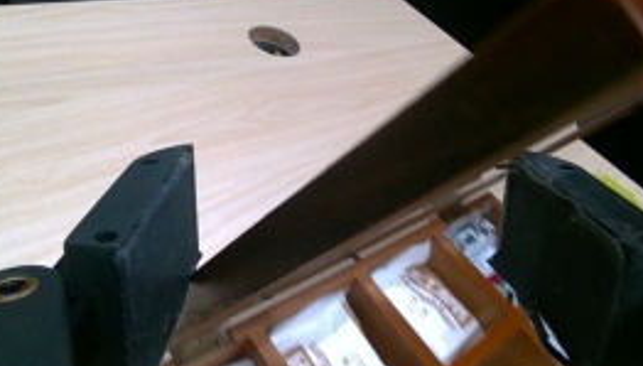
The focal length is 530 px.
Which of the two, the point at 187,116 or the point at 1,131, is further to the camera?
the point at 187,116

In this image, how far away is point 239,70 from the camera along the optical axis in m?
0.437

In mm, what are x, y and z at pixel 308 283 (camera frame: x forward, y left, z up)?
(249, 7, -46)

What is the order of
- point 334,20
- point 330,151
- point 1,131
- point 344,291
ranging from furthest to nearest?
point 334,20 > point 330,151 > point 1,131 > point 344,291

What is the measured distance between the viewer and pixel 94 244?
2.61 inches

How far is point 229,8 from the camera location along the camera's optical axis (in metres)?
0.503

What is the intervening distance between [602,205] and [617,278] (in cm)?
1.2

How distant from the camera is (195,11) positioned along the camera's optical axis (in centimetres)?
47.7

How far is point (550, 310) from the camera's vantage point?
0.271 feet

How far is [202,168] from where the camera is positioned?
34.5 centimetres

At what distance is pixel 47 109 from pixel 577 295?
338 millimetres

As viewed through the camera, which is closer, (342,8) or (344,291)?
(344,291)

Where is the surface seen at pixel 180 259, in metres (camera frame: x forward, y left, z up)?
(0.088, 0.023, -0.013)

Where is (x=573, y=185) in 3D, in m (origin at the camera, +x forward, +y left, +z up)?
(0.084, -0.039, 0.000)

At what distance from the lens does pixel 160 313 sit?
8.0 cm

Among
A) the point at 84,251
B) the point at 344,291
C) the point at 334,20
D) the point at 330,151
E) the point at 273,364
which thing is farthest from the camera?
the point at 334,20

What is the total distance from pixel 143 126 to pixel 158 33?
0.393 ft

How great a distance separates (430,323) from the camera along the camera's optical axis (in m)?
0.269

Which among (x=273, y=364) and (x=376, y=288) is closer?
(x=273, y=364)

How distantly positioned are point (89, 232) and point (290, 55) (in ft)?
1.419

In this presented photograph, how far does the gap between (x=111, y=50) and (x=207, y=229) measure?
0.179 m

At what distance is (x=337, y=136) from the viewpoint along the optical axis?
421mm

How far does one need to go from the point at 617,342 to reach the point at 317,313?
18.7 cm
